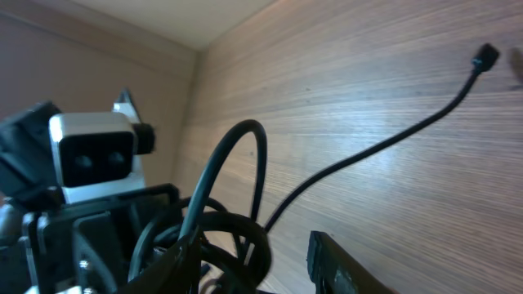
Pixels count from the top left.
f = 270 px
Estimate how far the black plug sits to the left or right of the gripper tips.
For the black plug: 19.5 cm right.

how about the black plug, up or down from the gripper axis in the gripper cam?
Move the hand up.

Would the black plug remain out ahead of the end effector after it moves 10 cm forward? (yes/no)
yes

